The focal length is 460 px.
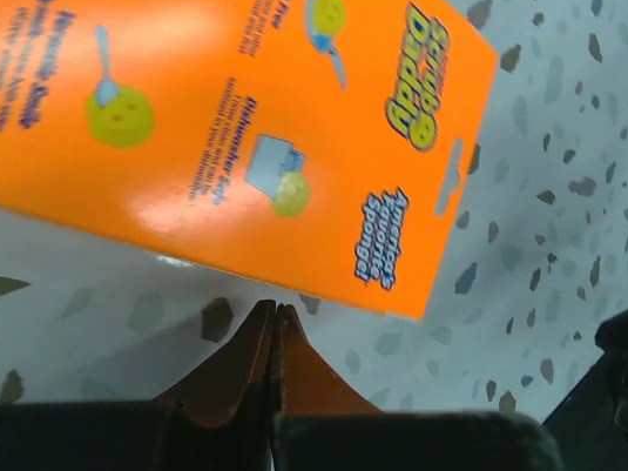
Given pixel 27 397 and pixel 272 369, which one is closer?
pixel 272 369

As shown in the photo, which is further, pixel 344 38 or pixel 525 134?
pixel 525 134

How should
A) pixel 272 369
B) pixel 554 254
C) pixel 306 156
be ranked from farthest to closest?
1. pixel 554 254
2. pixel 306 156
3. pixel 272 369

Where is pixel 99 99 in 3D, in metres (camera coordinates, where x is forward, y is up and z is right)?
(0.092, 0.028, -0.044)

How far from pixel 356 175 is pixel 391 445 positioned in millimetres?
102

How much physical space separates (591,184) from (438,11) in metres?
0.21

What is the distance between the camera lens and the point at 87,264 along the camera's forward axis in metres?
0.14

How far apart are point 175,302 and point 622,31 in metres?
0.32

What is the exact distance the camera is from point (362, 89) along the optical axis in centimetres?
12.5

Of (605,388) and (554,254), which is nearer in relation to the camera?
(554,254)

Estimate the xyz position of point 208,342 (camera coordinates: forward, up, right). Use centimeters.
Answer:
(16.0, -3.7, -3.7)

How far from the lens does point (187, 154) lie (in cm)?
10.3

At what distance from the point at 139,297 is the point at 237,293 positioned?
0.03 metres

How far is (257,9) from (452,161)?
78 millimetres

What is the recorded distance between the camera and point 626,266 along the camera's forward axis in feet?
1.07

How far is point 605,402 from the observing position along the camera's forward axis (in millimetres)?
322

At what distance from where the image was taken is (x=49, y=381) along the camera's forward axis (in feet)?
0.44

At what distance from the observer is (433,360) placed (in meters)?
0.23

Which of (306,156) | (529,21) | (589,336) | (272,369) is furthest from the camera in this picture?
(589,336)

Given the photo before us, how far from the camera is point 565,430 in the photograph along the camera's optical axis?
298mm

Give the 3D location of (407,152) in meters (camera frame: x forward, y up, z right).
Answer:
(0.138, 0.025, 0.028)

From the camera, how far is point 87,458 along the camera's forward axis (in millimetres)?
31

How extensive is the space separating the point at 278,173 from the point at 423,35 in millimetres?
62
